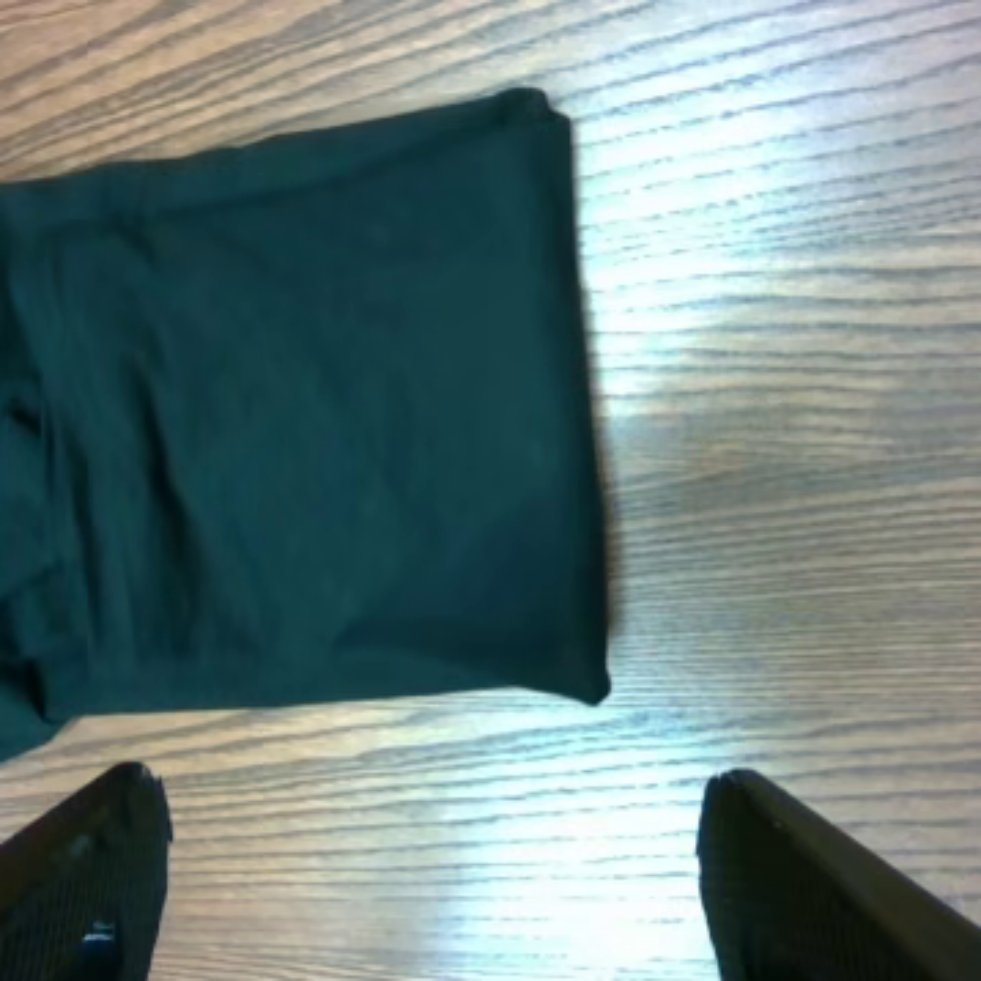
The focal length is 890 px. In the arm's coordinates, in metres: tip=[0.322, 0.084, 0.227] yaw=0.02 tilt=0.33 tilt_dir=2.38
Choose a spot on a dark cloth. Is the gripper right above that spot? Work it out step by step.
Dark cloth: at (198, 385)
Where the gripper would land: (588, 464)
Error right in the image ~ -0.152 m
Error up in the image ~ 0.024 m
Image right, in the arm's axes = (cos(yaw), sin(yaw)) = (cos(0.02), sin(0.02)) = (1.000, 0.020)
Image up, in the arm's axes = (-sin(yaw), cos(yaw)) = (-0.020, 1.000)
Move = error right * image right + error up * image up = -0.152 * (1.000, 0.020) + 0.024 * (-0.020, 1.000) = (-0.152, 0.021) m
Goal = tip + move = (0.322, 0.084) + (-0.152, 0.021) = (0.170, 0.105) m
Length of the move = sqrt((-0.152)**2 + 0.021**2) = 0.153 m
Lined up (within 0.02 m)? 0.153 >= 0.02, so no
